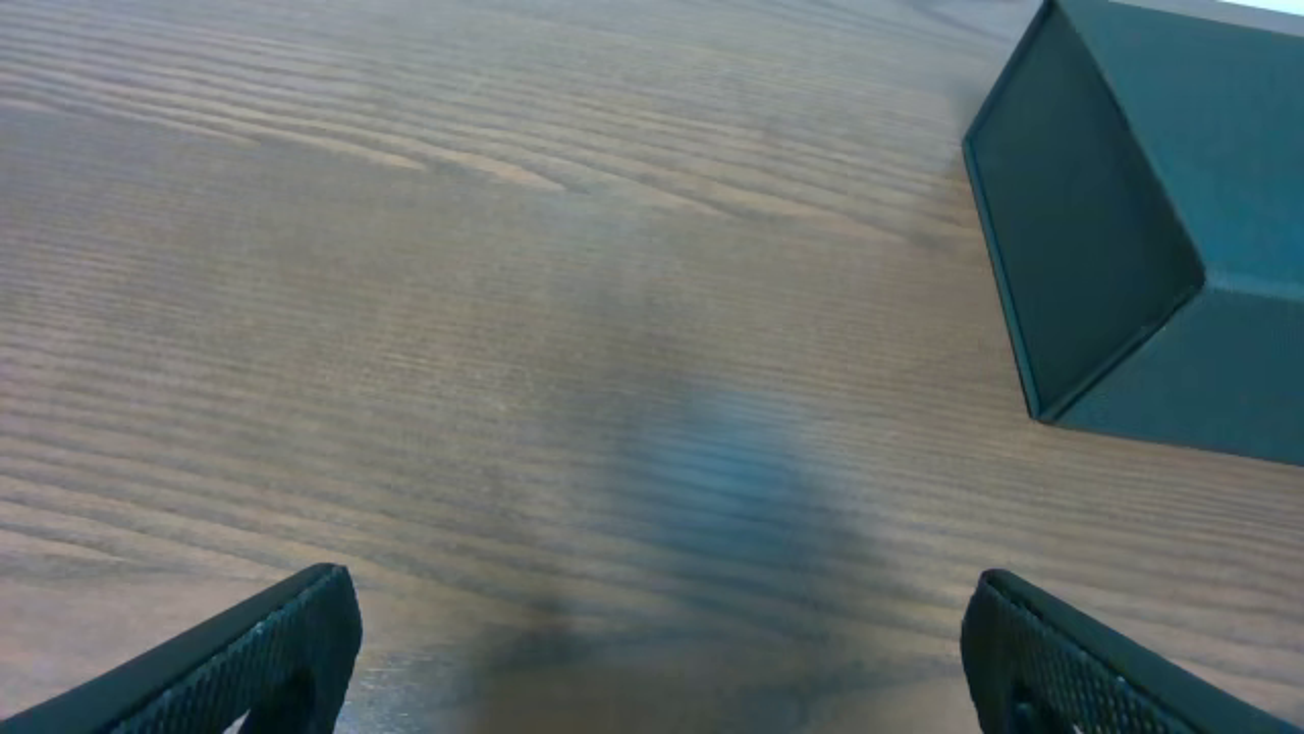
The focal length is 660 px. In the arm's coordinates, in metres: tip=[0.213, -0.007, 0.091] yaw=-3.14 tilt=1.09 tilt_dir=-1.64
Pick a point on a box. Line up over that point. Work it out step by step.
Box: pixel (1133, 141)
Going straight down, the gripper lands at: (598, 718)
Error right in the picture ≈ 0.167 m
Error up in the picture ≈ 0.167 m
Picture right, in the arm's axes = (cos(yaw), sin(yaw)) = (cos(-3.14), sin(-3.14)) = (-1.000, -0.002)
Picture up, in the arm's axes = (-sin(yaw), cos(yaw)) = (0.002, -1.000)
Move = error right * picture right + error up * picture up = 0.167 * (-1.000, -0.002) + 0.167 * (0.002, -1.000) = (-0.167, -0.167) m
New position = tip + move = (0.213, -0.007) + (-0.167, -0.167) = (0.046, -0.174) m
Length of the move = sqrt((-0.167)^2 + (-0.167)^2) = 0.236 m
Lined up before moving (within 0.02 m)? 0.236 >= 0.02, so no
